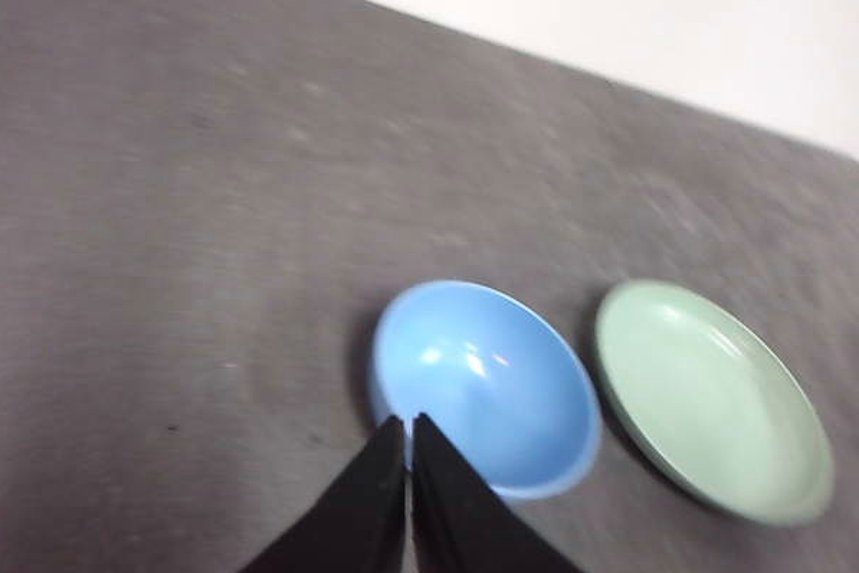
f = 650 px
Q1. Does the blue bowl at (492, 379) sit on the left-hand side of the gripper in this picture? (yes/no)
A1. no

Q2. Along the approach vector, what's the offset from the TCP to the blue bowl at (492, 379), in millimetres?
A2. around 258 mm

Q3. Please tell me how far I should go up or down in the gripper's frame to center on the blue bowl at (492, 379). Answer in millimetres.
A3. down by 133 mm

